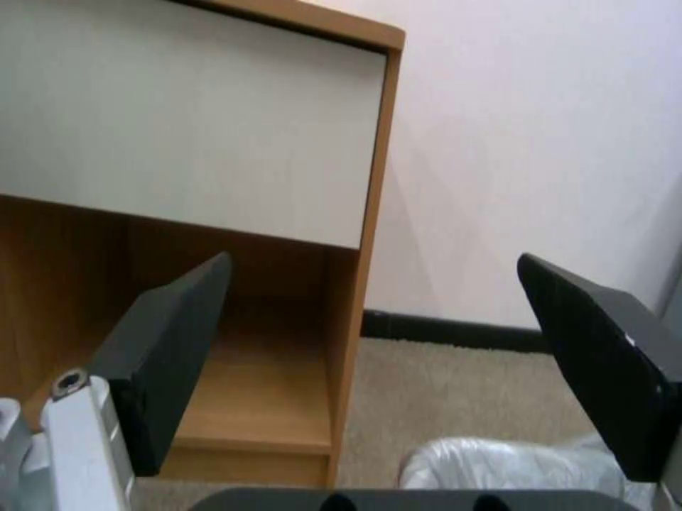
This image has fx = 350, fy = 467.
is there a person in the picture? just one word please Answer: no
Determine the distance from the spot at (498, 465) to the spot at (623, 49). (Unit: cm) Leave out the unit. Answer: 76.6
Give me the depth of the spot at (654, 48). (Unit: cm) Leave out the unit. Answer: 66.9
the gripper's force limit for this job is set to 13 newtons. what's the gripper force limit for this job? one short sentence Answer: the force limit is 13 newtons.
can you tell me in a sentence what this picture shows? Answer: a gripper's two dark fingers are in front of a wooden cabinet with a white panel, with a pale wall, beige carpet and some crinkly clear or whitish plastic at the bottom.
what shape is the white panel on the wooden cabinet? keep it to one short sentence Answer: it's a flat rectangle.
